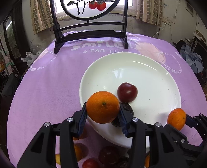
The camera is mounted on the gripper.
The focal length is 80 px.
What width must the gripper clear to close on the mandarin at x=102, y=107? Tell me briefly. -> The mandarin at x=102, y=107 is roughly 0.042 meters across.
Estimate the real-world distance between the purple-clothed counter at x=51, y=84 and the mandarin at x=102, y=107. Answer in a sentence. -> Between the purple-clothed counter at x=51, y=84 and the mandarin at x=102, y=107, the distance is 0.192 meters.
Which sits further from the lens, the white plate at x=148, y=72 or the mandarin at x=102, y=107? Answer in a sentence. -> In terms of distance to the camera, between the mandarin at x=102, y=107 and the white plate at x=148, y=72 the larger belongs to the white plate.
